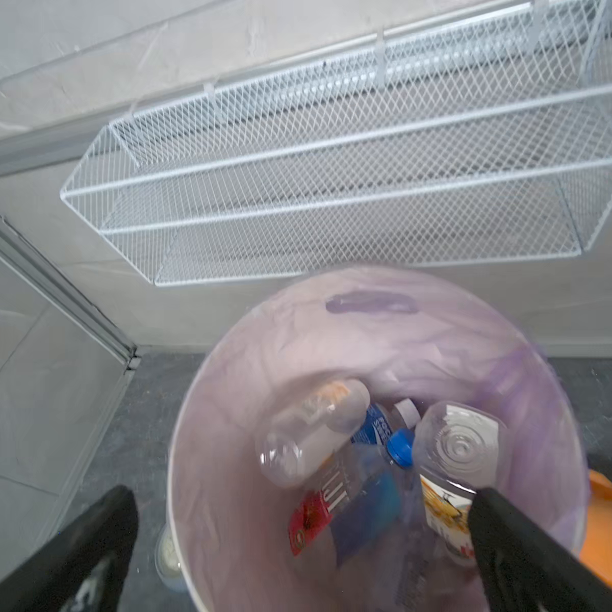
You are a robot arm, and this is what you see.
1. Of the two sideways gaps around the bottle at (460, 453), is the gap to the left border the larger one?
Yes
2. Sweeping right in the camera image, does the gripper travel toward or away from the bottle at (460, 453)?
Toward
